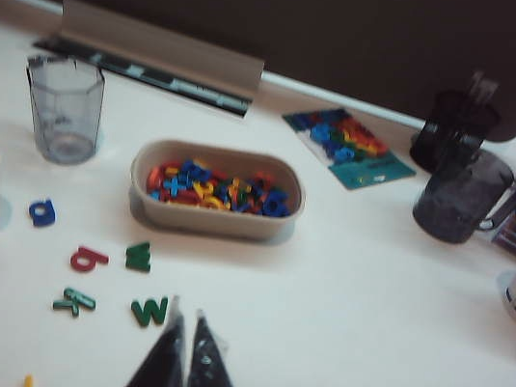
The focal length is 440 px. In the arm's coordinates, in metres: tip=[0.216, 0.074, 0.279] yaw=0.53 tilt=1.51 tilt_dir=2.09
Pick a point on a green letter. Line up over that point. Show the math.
Green letter: pixel (148, 311)
Going straight down, the gripper lands: below the image
Offset right in the image ~ -0.020 m
Offset up in the image ~ 0.180 m
Image right, in the arm's axes = (cos(yaw), sin(yaw)) = (cos(0.53), sin(0.53)) = (0.863, 0.506)
Image up, in the arm's axes = (-sin(yaw), cos(yaw)) = (-0.506, 0.863)
Move = offset right * image right + offset up * image up = -0.020 * (0.863, 0.506) + 0.180 * (-0.506, 0.863) = (-0.108, 0.145) m
Target = tip + move = (0.216, 0.074) + (-0.108, 0.145) = (0.108, 0.219) m
Length of the move = sqrt((-0.108)**2 + 0.145**2) = 0.181 m
Lined up already (within 0.02 m)? 0.181 >= 0.02, so no
